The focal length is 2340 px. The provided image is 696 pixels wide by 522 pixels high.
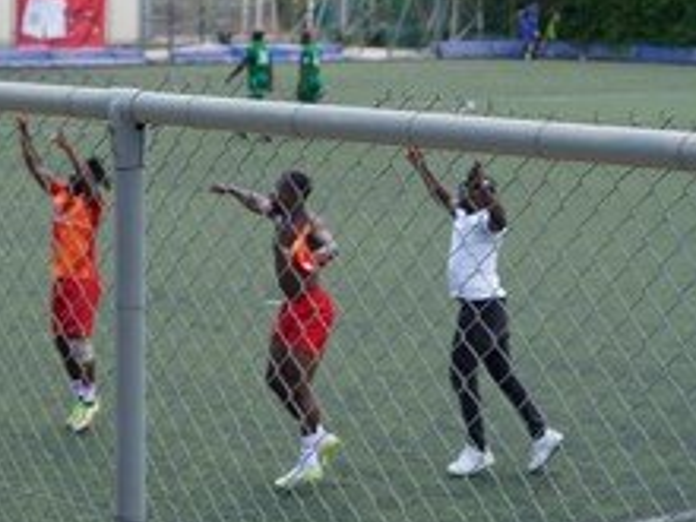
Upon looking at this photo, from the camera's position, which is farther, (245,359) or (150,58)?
(150,58)

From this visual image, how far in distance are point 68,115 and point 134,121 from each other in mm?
218

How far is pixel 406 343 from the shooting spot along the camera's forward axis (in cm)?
1434

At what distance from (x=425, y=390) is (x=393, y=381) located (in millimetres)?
533

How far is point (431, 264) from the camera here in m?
15.0

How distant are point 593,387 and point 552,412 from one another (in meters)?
0.55

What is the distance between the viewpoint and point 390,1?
202ft

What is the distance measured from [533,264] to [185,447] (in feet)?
14.1

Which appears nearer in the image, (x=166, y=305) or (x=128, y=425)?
(x=128, y=425)

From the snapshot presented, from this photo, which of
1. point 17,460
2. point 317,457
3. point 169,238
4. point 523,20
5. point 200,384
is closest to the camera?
point 317,457

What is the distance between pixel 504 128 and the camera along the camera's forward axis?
13.1 feet

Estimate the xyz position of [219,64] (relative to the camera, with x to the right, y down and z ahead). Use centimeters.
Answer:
(-287, -439, 5231)

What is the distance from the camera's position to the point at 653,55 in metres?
59.9

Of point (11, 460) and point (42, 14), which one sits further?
point (42, 14)

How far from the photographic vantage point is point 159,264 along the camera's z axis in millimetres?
16144

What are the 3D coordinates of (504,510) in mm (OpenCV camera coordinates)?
(702, 1123, 10655)

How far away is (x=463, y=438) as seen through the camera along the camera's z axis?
11.7 meters

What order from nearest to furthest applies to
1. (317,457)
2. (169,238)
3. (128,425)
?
(128,425), (317,457), (169,238)

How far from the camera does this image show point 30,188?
13.0 meters

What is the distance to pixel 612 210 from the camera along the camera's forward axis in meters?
20.4

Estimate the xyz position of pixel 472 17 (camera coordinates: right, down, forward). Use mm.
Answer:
(3366, -6563, 63114)

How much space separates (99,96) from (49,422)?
3.71 metres

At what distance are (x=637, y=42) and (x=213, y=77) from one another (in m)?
16.4
